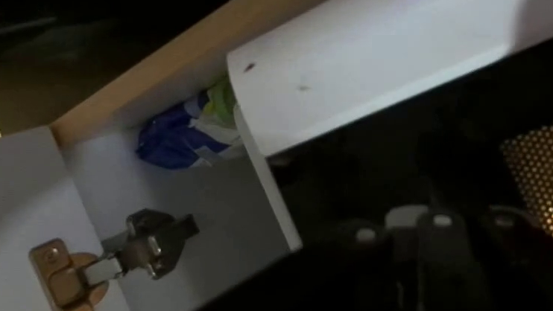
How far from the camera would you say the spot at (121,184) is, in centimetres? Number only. 41.1
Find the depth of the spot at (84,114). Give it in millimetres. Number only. 365
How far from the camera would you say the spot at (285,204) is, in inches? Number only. 13.3
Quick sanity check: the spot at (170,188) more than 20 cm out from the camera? Yes.
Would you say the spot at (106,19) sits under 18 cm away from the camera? No.
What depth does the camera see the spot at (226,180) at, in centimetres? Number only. 48.0
